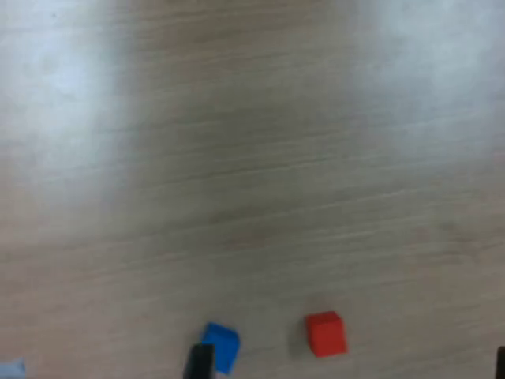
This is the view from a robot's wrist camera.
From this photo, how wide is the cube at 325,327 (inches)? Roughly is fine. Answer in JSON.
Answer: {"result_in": 1}
